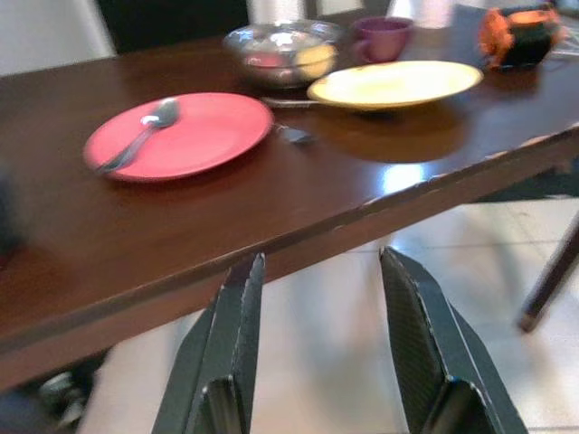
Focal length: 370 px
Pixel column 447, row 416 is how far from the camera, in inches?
2.7
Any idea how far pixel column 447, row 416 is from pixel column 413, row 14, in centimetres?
84.5
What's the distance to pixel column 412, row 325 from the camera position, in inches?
3.2
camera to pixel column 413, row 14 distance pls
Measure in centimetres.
75.0
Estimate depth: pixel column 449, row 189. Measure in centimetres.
36.7
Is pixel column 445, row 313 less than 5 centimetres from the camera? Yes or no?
no
